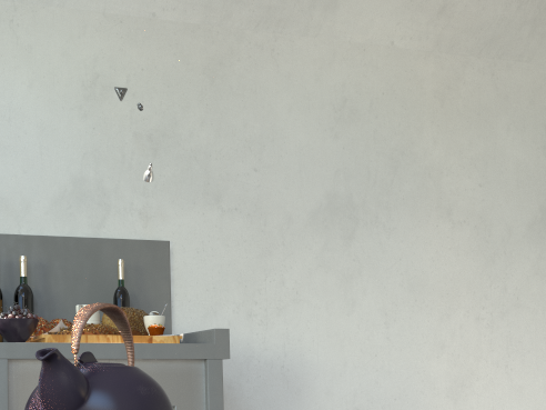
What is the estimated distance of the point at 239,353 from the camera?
381cm

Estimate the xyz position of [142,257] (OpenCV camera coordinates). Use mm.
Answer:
(-500, 198, 3697)

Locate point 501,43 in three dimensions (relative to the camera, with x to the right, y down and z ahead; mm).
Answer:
(999, -696, 4575)

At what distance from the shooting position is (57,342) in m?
2.93

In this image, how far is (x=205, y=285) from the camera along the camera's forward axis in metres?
3.80

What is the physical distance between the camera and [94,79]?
3761mm

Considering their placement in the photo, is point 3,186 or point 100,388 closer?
point 100,388

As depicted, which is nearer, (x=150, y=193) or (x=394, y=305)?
(x=150, y=193)

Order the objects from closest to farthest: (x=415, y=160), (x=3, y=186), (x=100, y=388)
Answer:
(x=100, y=388) < (x=3, y=186) < (x=415, y=160)

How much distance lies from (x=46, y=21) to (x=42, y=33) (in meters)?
0.05

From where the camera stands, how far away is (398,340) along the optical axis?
4.14 metres

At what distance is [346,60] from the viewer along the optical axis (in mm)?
4275

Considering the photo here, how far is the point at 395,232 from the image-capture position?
13.9 ft

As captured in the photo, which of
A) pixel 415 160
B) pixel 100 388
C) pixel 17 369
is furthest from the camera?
pixel 415 160

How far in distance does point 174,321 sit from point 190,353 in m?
0.61

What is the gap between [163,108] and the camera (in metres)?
3.86

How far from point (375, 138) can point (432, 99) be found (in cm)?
35

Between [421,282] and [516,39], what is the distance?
120 cm

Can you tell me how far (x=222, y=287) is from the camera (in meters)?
3.83

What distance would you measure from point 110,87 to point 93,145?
0.80 feet

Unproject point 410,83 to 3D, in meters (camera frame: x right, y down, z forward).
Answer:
(0.59, -0.51, 4.39)

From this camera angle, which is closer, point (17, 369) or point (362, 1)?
point (17, 369)

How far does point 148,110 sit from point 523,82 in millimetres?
1814
